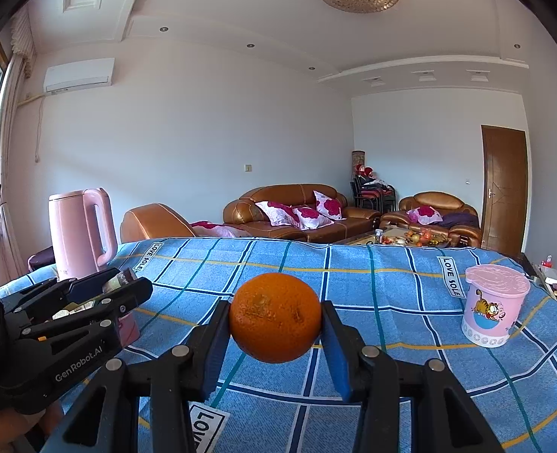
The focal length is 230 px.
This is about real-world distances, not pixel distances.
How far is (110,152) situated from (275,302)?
248.0 cm

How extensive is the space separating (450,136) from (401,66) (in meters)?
1.42

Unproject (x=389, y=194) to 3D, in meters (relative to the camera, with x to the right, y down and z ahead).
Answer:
(1.914, -0.584, 3.680)

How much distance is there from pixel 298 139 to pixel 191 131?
5.454ft

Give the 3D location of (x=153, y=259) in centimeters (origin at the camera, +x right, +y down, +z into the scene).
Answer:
(-27.6, 6.7, 45.5)

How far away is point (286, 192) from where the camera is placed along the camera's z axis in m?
3.01

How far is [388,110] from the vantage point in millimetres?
3657

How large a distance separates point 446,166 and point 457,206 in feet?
2.52

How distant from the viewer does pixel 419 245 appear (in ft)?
5.22

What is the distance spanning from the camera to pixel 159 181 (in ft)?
7.12

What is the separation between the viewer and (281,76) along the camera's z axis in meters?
3.01

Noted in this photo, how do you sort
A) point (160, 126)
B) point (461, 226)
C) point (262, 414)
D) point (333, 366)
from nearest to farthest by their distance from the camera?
1. point (333, 366)
2. point (262, 414)
3. point (160, 126)
4. point (461, 226)

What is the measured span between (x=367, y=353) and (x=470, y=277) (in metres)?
0.26

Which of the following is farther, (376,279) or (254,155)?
(254,155)

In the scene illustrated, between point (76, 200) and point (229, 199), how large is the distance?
242.4 cm

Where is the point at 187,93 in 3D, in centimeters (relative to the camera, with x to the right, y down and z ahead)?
(-102.2, -155.1, 220.1)

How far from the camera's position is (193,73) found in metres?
2.19

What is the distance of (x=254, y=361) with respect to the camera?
0.22 m

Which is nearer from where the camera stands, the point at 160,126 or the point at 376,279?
the point at 376,279

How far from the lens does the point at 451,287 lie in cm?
30.1

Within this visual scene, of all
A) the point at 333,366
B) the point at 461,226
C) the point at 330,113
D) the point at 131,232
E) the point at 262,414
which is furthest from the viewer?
the point at 330,113

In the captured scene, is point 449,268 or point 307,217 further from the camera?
point 307,217

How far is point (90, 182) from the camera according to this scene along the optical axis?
167.5cm
